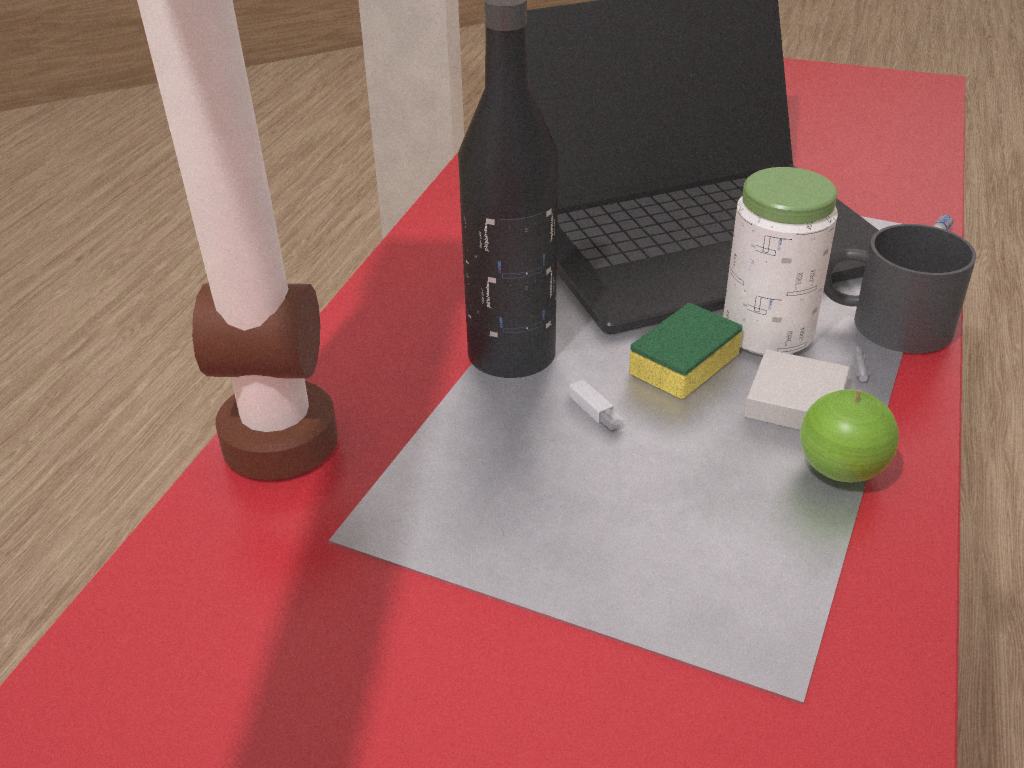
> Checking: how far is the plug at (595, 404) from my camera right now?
0.848 meters.
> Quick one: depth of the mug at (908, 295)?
0.886 meters.
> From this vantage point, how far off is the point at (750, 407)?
0.844 meters.
